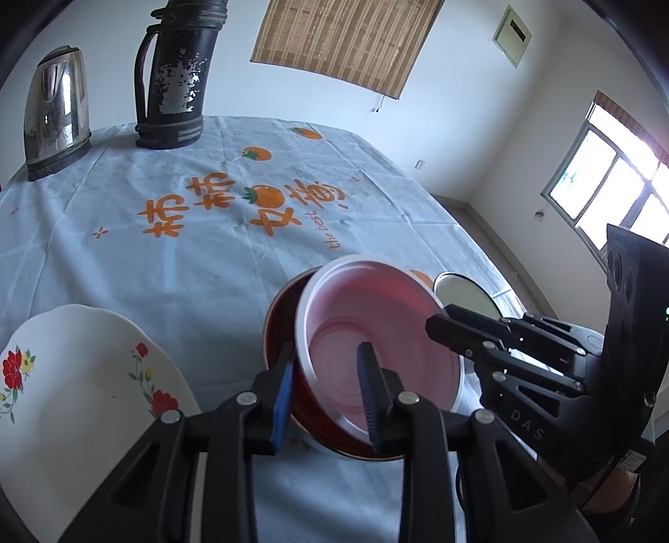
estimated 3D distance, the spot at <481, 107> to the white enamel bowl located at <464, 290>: 278.1 centimeters.
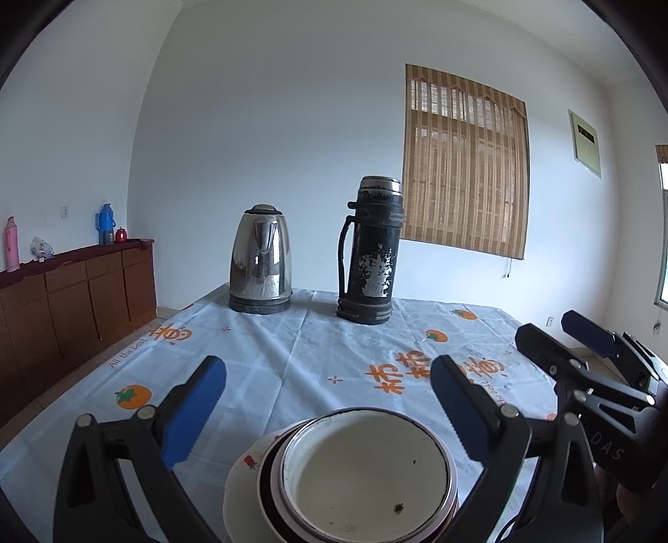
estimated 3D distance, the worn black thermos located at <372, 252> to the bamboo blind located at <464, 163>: 169.4 centimeters.
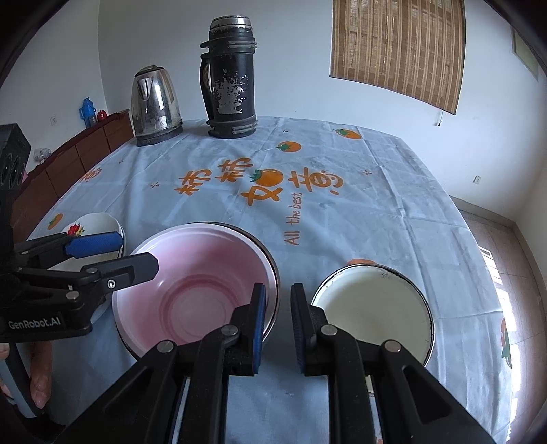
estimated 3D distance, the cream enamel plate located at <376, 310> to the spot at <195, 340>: 15.7 centimeters.
